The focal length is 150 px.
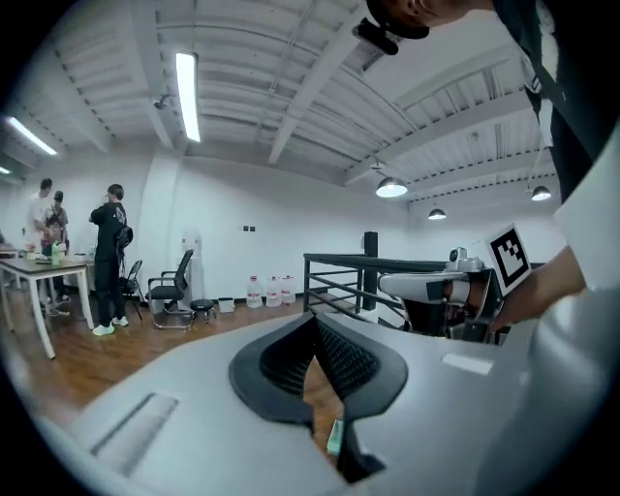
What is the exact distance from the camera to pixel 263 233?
244.0cm

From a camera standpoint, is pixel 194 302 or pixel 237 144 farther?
pixel 237 144

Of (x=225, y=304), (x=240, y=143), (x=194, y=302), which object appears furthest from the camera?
(x=240, y=143)

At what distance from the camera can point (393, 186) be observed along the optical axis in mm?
1841

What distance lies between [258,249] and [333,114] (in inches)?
92.37

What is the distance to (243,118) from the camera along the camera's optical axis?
5.184ft

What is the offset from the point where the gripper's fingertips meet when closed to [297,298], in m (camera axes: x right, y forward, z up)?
(-0.247, 2.592, -1.018)

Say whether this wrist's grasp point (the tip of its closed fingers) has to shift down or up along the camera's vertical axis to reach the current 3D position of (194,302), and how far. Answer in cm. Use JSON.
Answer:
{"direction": "down", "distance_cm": 71.9}

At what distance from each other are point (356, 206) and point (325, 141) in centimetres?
170.3

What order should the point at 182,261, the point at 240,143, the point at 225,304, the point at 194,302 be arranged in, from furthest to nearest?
the point at 240,143, the point at 225,304, the point at 194,302, the point at 182,261

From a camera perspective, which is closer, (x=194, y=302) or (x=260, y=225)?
(x=194, y=302)

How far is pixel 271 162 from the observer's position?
2.383 m

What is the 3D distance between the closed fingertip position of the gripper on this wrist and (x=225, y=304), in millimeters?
2297

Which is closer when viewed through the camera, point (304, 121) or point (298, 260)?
point (304, 121)

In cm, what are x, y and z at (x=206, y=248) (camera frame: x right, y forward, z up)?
(-162.7, 201.0, -7.8)

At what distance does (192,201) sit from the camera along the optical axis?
1872 mm

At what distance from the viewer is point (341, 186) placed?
3178 mm

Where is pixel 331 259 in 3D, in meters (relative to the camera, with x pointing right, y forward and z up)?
(0.167, 1.116, -0.121)

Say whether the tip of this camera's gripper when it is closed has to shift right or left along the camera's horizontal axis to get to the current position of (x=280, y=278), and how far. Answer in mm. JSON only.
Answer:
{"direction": "left", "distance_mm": 528}

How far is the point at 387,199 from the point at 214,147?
14.658 ft

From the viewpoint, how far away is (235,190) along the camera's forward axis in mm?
2203

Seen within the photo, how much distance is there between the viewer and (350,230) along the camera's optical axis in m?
3.283

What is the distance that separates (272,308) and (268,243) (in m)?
1.096

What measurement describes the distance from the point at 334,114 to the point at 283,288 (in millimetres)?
2776

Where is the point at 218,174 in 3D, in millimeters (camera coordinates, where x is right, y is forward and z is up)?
(-1517, 2043, 1138)

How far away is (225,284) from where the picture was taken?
214.3cm

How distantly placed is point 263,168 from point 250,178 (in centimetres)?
32.3
